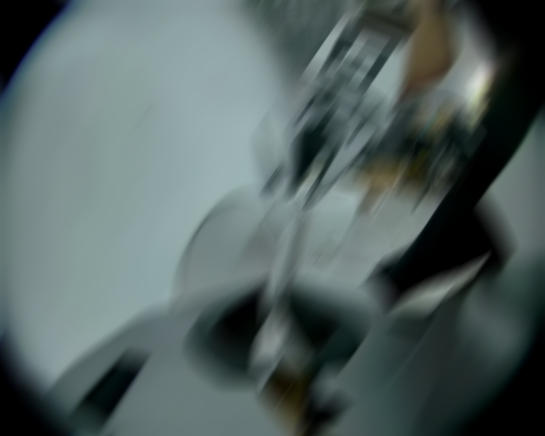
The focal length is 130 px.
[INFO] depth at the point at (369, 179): 139.7 centimetres
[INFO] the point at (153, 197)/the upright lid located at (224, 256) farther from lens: the point at (153, 197)
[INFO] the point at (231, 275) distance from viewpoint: 20.5 centimetres
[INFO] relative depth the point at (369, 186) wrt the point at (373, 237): 39.0 centimetres
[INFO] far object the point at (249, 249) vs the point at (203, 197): the point at (203, 197)
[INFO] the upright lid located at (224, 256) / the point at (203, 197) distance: 29.0 centimetres
